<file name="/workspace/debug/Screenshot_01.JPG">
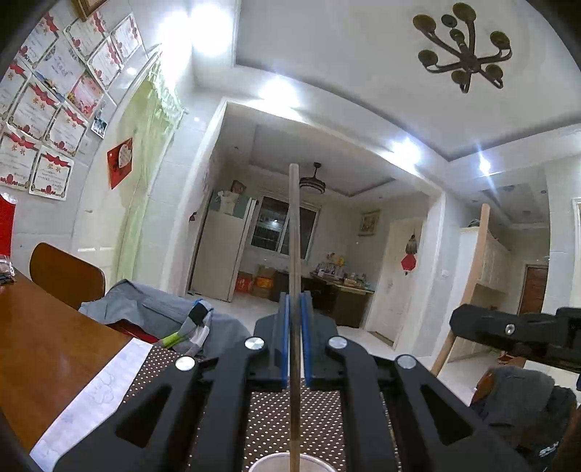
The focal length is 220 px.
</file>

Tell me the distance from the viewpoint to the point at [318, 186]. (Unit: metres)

about 3.30 m

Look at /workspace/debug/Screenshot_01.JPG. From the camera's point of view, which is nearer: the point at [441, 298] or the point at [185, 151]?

the point at [185, 151]

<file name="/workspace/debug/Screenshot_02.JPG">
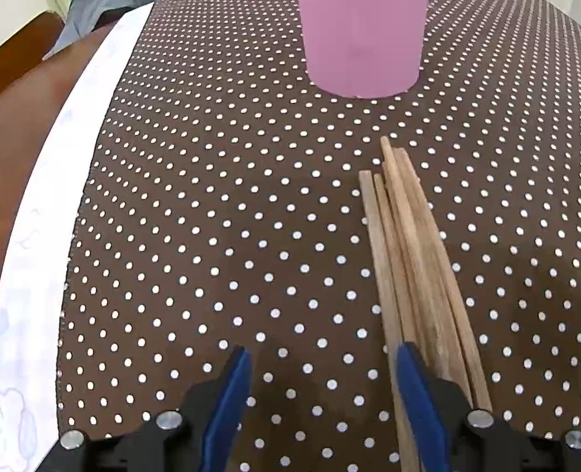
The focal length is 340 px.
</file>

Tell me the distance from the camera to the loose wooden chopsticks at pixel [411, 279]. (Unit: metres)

about 0.13 m

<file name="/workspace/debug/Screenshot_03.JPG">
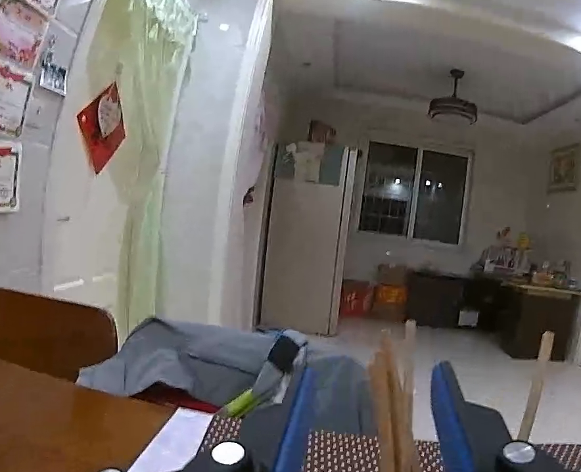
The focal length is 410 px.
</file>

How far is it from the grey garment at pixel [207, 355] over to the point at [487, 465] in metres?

about 0.62 m

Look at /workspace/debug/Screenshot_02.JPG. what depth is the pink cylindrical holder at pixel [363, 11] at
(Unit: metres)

about 0.15 m

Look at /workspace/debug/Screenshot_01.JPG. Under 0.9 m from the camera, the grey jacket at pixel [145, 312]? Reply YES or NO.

YES

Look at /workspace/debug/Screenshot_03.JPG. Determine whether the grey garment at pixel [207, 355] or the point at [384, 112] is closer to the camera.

the grey garment at pixel [207, 355]

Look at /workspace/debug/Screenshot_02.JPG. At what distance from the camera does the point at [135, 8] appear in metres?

about 0.48 m

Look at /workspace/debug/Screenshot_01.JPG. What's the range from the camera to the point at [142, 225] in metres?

about 1.65 m

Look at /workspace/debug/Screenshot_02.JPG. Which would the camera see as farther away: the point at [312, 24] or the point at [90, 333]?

the point at [312, 24]

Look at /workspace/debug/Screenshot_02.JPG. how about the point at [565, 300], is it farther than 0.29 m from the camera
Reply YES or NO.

NO

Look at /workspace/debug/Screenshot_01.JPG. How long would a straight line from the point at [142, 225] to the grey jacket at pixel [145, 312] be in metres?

about 1.53 m

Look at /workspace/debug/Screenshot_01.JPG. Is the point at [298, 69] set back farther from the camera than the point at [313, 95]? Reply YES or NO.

NO

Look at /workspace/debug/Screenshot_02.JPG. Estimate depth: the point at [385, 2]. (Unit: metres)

about 0.14 m

